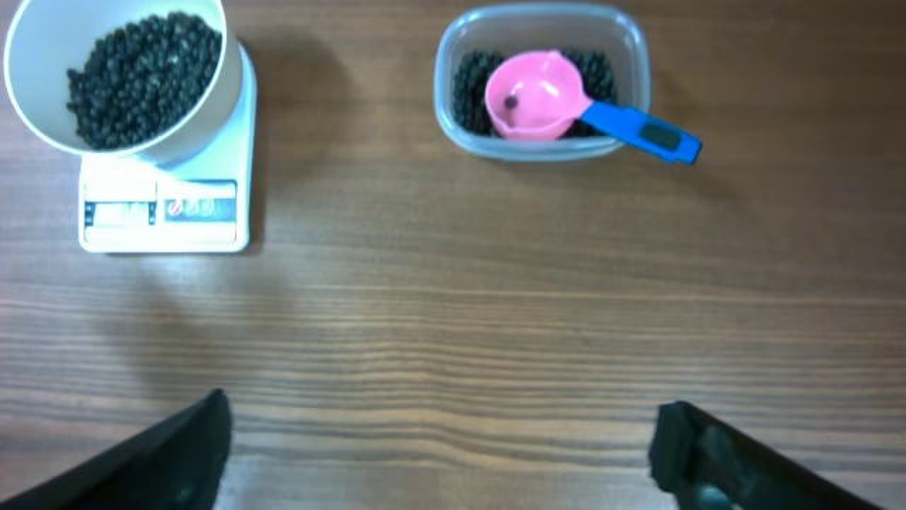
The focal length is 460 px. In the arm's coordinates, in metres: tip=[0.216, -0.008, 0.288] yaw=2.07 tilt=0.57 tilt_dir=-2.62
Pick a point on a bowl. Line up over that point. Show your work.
Bowl: pixel (511, 29)
Going straight down, the gripper lands at: (455, 345)
Offset right in the picture ≈ 0.045 m
Offset up in the picture ≈ 0.252 m
Picture right, in the arm's axes = (cos(yaw), sin(yaw)) = (cos(2.07), sin(2.07)) = (-0.479, 0.878)
Picture up, in the arm's axes = (-sin(yaw), cos(yaw)) = (-0.878, -0.479)
Move = offset right · picture right + offset up · picture up = 0.045 · (-0.479, 0.878) + 0.252 · (-0.878, -0.479) = (-0.243, -0.081) m
New position = tip + move = (0.216, -0.008) + (-0.243, -0.081) = (-0.027, -0.089) m
Length of the move = √((-0.243)² + (-0.081)²) = 0.256 m
Already lined up (within 0.02 m)? 0.256 ≥ 0.02, so no
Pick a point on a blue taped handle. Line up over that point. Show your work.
Blue taped handle: pixel (620, 121)
Going straight down, the gripper lands at: (455, 345)
Offset right in the picture ≈ 0.118 m
Offset up in the picture ≈ 0.162 m
Picture right, in the arm's axes = (cos(yaw), sin(yaw)) = (cos(2.07), sin(2.07)) = (-0.479, 0.878)
Picture up, in the arm's axes = (-sin(yaw), cos(yaw)) = (-0.878, -0.479)
Move = offset right · picture right + offset up · picture up = 0.118 · (-0.479, 0.878) + 0.162 · (-0.878, -0.479) = (-0.199, 0.026) m
New position = tip + move = (0.216, -0.008) + (-0.199, 0.026) = (0.017, 0.018) m
Length of the move = √((-0.199)² + 0.026²) = 0.201 m
Already lined up (within 0.02 m)? 0.201 ≥ 0.02, so no
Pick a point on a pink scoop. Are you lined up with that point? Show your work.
Pink scoop: pixel (535, 82)
Going straight down, the gripper lands at: (455, 345)
Offset right in the picture ≈ 0.067 m
Offset up in the picture ≈ 0.216 m
Picture right, in the arm's axes = (cos(yaw), sin(yaw)) = (cos(2.07), sin(2.07)) = (-0.479, 0.878)
Picture up, in the arm's axes = (-sin(yaw), cos(yaw)) = (-0.878, -0.479)
Move = offset right · picture right + offset up · picture up = 0.067 · (-0.479, 0.878) + 0.216 · (-0.878, -0.479) = (-0.222, -0.045) m
New position = tip + move = (0.216, -0.008) + (-0.222, -0.045) = (-0.006, -0.053) m
Length of the move = √((-0.222)² + (-0.045)²) = 0.227 m
Lined up (within 0.02 m)? 0.227 ≥ 0.02, so no
